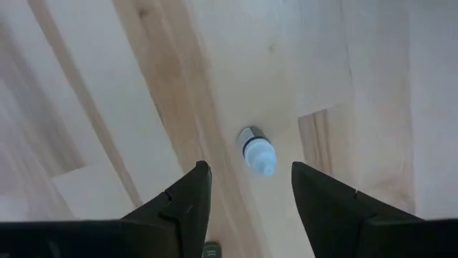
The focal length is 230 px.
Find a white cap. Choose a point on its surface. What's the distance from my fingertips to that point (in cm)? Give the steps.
Where the fingertips would meet: at (252, 170), depth ≈ 10.9 cm
White cap: at (260, 150), depth ≈ 13.5 cm
Forward = object depth - fingertip depth = 13.5 - 10.9 = 2.6 cm
Right of the fingertips ≈ 0.7 cm
Down from the fingertips ≈ -0.7 cm
Total distance = √(forward² + right² + down²) = √(2.6² + 0.7² + (-0.7)²) = 2.8 cm
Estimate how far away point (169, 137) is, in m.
0.163
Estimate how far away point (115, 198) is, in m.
0.173
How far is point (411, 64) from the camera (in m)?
0.162
